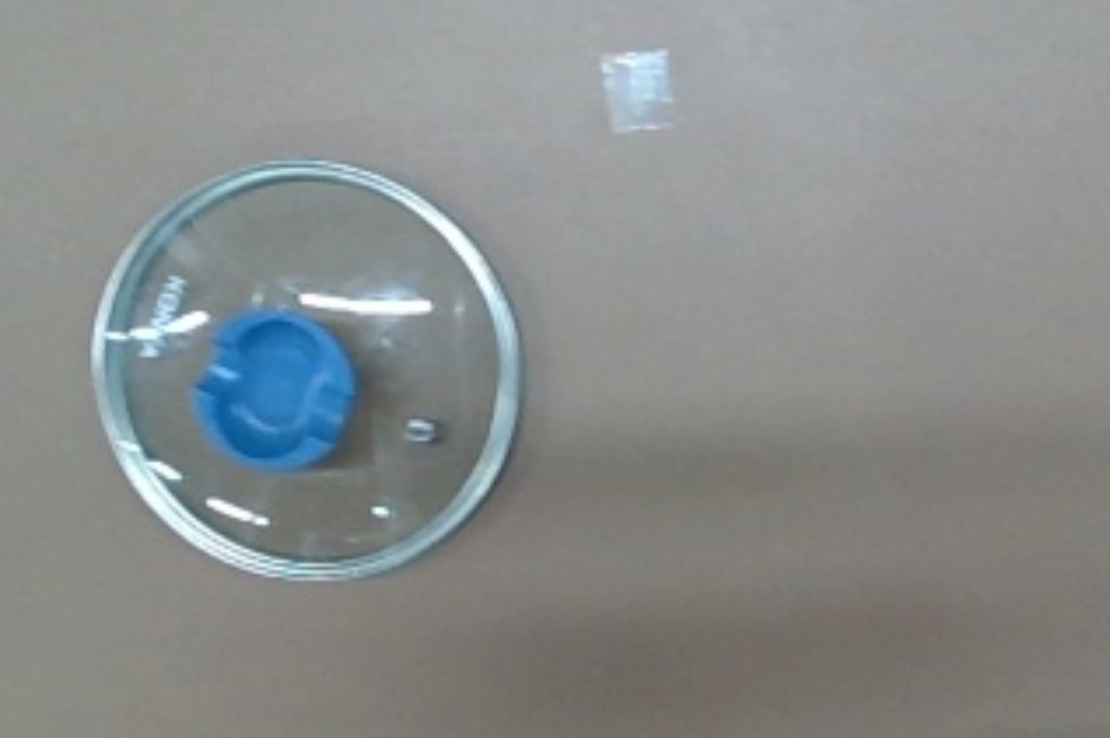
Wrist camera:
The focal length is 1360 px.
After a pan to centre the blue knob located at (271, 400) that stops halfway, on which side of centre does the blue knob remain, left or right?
left
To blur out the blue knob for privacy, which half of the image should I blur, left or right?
left
